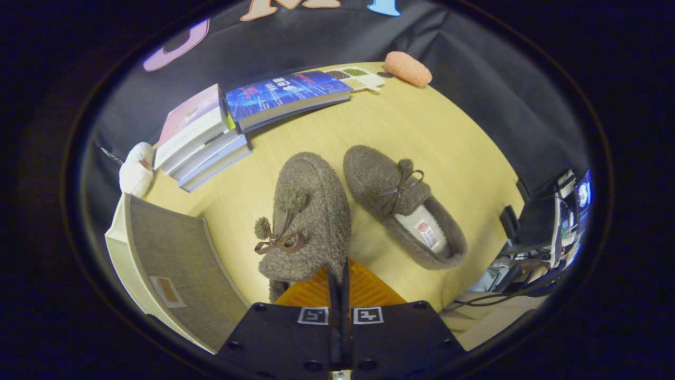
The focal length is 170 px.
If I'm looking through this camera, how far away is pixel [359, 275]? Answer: 112 mm
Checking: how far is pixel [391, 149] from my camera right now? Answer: 308 mm
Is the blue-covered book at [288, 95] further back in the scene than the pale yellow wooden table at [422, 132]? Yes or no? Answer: no
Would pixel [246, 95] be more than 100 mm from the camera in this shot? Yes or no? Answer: yes
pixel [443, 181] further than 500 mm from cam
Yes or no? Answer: no
